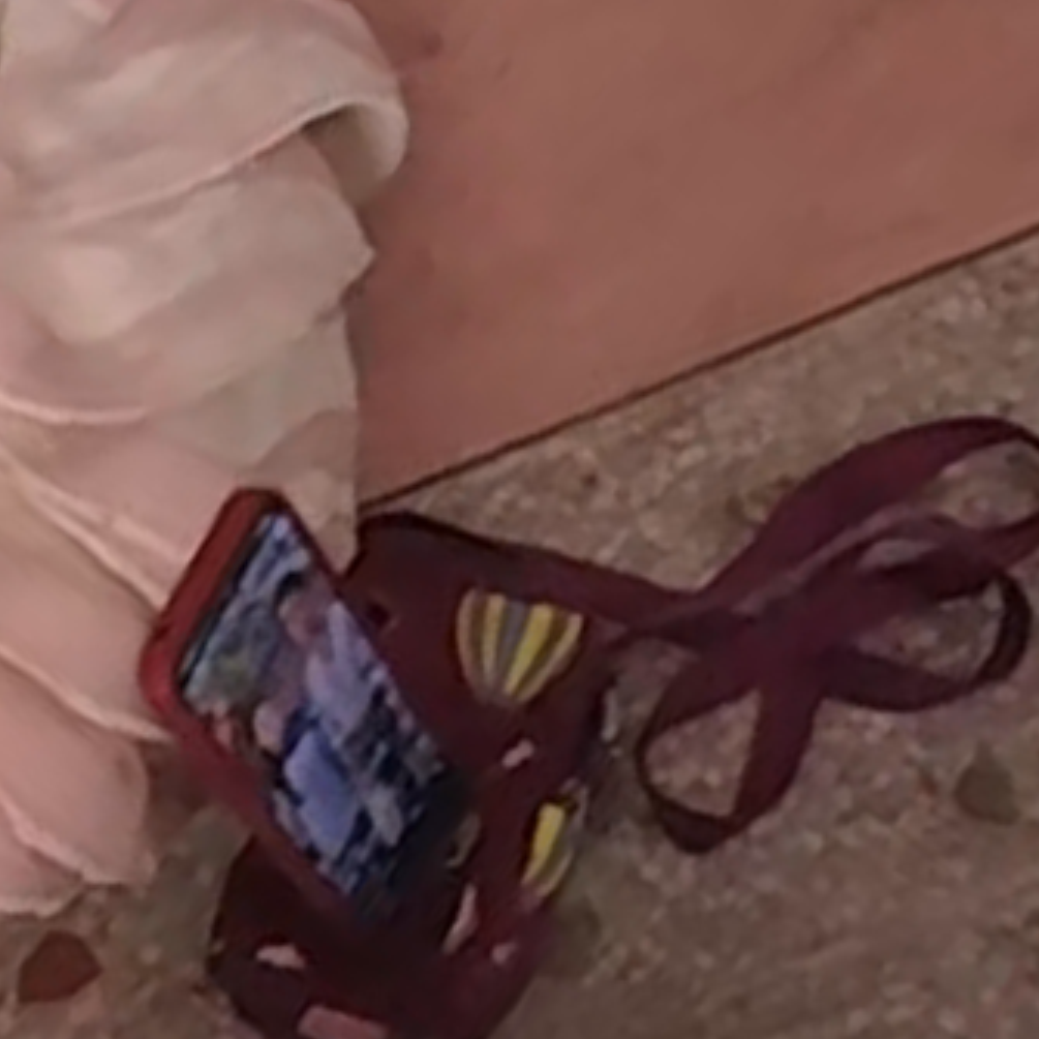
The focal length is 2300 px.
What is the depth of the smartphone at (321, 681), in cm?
74.6
